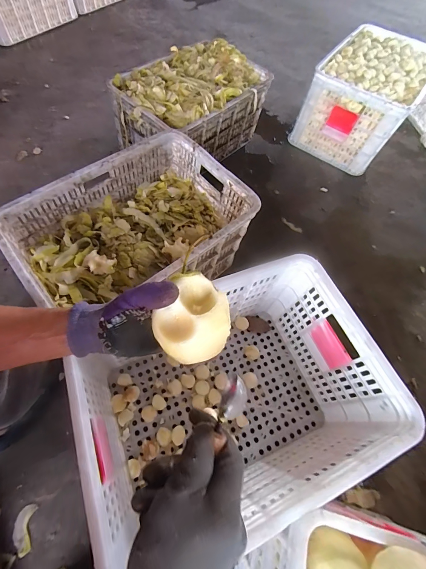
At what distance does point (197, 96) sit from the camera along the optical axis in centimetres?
83.6

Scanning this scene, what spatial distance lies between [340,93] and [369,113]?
0.121 metres

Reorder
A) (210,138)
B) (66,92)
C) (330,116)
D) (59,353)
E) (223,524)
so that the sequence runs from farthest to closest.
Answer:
1. (66,92)
2. (330,116)
3. (210,138)
4. (59,353)
5. (223,524)

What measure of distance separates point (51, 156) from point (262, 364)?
41.17 inches

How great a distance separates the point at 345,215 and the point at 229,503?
3.505 feet

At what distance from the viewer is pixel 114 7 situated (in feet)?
4.872

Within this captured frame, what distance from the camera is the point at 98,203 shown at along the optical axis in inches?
29.49

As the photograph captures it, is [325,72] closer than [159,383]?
No

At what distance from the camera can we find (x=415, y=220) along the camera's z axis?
1.113m

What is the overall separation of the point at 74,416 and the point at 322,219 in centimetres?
97.2

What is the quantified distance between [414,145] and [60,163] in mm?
1546

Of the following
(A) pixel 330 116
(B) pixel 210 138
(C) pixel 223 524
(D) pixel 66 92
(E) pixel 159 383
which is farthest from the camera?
(D) pixel 66 92

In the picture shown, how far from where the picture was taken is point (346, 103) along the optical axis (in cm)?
96.1

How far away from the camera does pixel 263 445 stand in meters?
0.754

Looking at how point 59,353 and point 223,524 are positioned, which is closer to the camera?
point 223,524

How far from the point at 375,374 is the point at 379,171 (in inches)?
37.76

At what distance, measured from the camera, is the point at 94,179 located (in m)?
0.672

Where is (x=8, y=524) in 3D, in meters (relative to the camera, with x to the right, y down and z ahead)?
(-0.418, 0.474, 0.623)

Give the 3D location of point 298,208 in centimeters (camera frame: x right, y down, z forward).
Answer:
(31.5, -29.5, 106.7)

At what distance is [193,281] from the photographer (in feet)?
0.926

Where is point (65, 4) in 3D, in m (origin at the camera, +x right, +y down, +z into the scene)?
(-0.818, -1.555, 1.313)

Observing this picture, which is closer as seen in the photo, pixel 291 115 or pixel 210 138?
pixel 210 138

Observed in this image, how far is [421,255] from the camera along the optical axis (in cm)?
105.5
